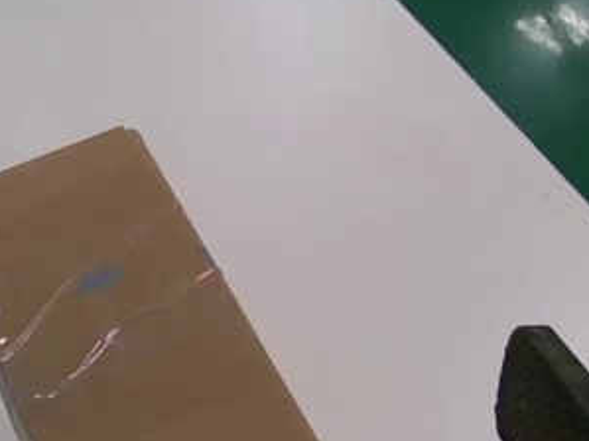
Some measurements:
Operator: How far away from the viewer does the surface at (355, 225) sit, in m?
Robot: 0.49 m.
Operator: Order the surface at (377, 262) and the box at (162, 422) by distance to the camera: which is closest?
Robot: The box at (162, 422).
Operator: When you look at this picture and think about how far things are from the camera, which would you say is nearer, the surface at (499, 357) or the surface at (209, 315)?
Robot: The surface at (209, 315).
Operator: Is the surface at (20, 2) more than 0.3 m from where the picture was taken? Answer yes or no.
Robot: Yes.
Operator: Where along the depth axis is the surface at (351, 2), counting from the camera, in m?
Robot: 0.58 m.
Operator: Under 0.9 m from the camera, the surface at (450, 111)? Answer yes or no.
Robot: Yes.
